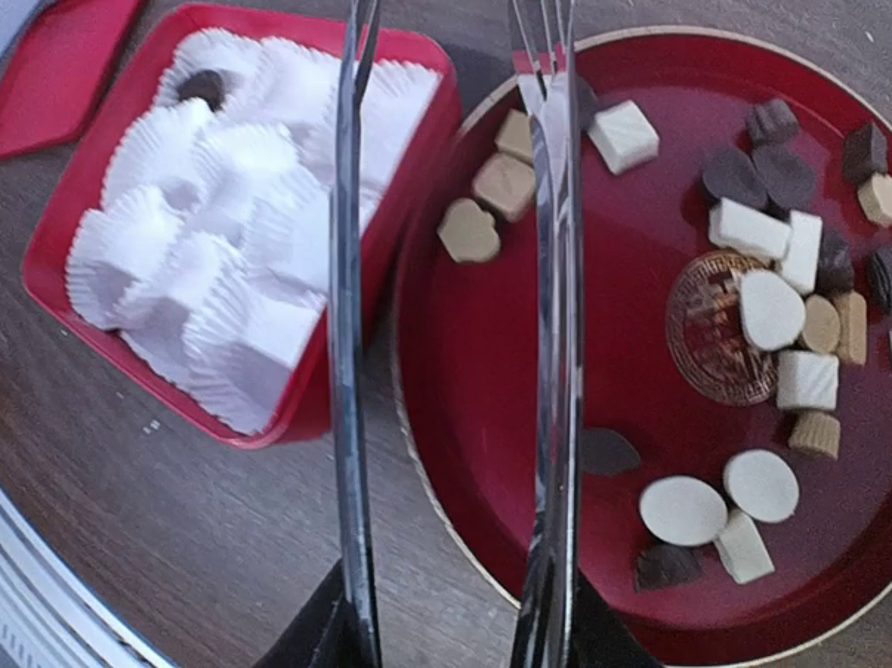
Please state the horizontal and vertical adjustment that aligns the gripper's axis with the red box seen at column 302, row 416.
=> left by 5.6 centimetres, down by 2.3 centimetres
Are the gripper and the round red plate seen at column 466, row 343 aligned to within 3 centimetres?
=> yep
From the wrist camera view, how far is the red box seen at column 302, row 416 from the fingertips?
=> around 10.7 centimetres
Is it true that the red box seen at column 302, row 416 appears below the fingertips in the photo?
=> nope
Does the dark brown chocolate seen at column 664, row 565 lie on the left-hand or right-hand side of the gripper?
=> right
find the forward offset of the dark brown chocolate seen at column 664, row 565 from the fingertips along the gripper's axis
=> around 4.9 centimetres
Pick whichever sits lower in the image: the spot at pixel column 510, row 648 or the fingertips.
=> the spot at pixel column 510, row 648
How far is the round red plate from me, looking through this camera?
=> around 21.7 centimetres
